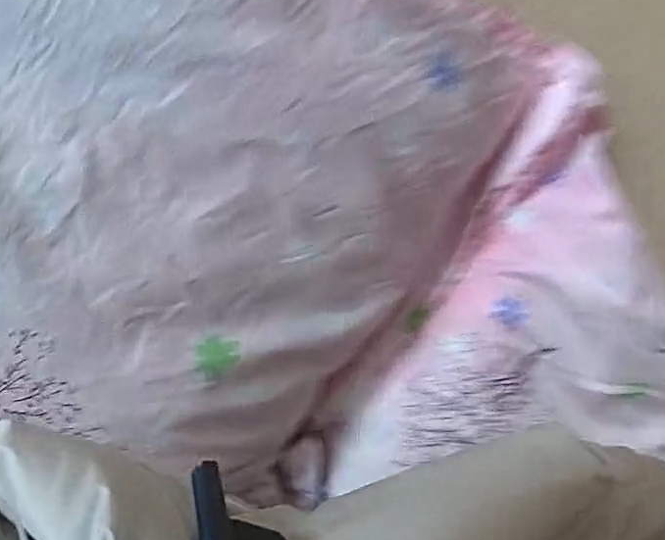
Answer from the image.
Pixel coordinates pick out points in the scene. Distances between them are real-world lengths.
Please give distance of the spot at pixel (312, 3) from the spot at pixel (116, 123). Answer: About 11.2 centimeters.
How far is the spot at pixel (312, 3) from where the picture was taken? Answer: About 27.4 centimeters.
camera to the spot at pixel (111, 220) distance pls Answer: About 25.6 centimeters.
Estimate the distance from the camera to the spot at pixel (603, 231). Answer: About 38.3 centimeters.
